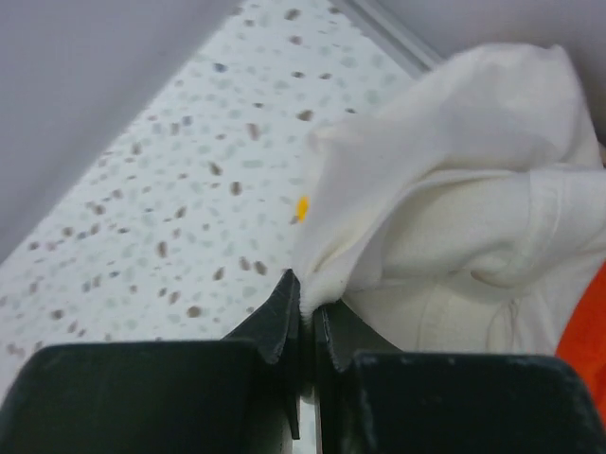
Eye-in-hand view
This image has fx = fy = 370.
Along the viewing direction, how far away is pixel <360, 100>? Measure in meters.
Answer: Pixel <360, 100> appears at a camera distance of 0.457 m.
Along the viewing direction, how far away is pixel <139, 137>? Measure in meters.
Answer: Pixel <139, 137> appears at a camera distance of 0.563 m.
Along the viewing direction, how far away is pixel <232, 26>? Measure in meters.
Answer: Pixel <232, 26> appears at a camera distance of 0.532 m.
Along the viewing direction, how far away is pixel <237, 267>? Measure in meters.
Answer: Pixel <237, 267> appears at a camera distance of 0.485 m.
Along the viewing direction, how far away is pixel <328, 323>? Measure in meters.
Answer: Pixel <328, 323> appears at a camera distance of 0.090 m.
Along the viewing direction, how far away is pixel <205, 96>? Measure in meters.
Answer: Pixel <205, 96> appears at a camera distance of 0.532 m.
